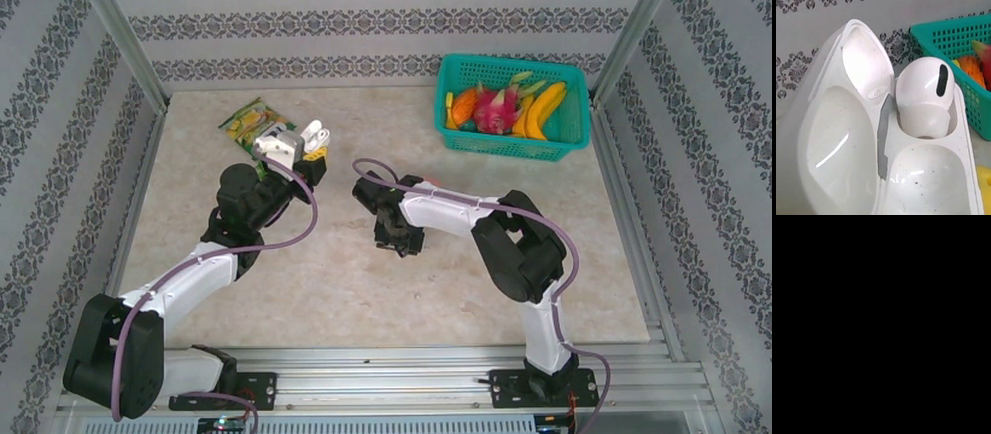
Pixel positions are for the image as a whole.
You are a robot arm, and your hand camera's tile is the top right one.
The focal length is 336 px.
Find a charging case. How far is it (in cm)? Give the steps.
Pixel: (884, 188)
Edge pixels: (790, 108), (981, 200)
Apparent size = sqrt((981 - 790)^2 + (200 - 108)^2) = 212 px
Real size: about 4.0 cm
Distance from the camera = focal length * real size / apparent size = 336 * 4.0 / 212 = 6.3 cm
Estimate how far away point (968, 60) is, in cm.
59.1
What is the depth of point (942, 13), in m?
0.639
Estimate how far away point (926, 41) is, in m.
0.549
